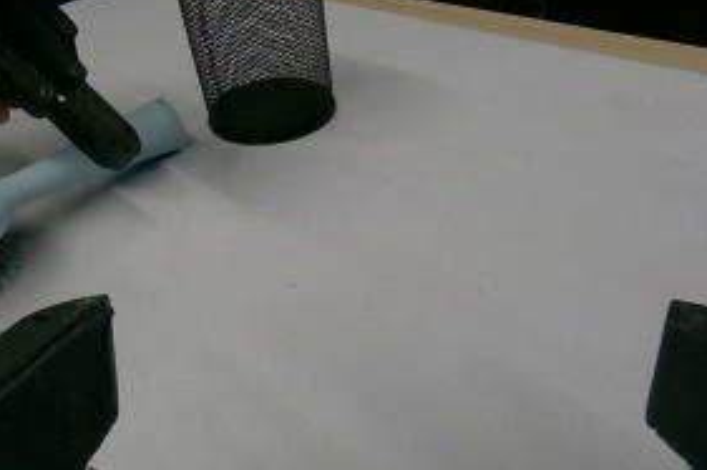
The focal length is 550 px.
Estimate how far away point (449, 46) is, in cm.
40.2
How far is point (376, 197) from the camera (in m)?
0.276
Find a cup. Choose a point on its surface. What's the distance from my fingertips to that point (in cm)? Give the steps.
Where the fingertips would meet: pixel (369, 303), depth ~ 11.2 cm
Cup: pixel (250, 11), depth ~ 28.0 cm
Forward = object depth - fingertip depth = 28.0 - 11.2 = 16.8 cm
Right of the fingertips ~ -4.8 cm
Down from the fingertips ~ -14.0 cm
Distance = sqrt(forward**2 + right**2 + down**2) = sqrt(16.8**2 + (-4.8)**2 + (-14.0)**2) = 22.4 cm
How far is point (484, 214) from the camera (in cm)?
25.6
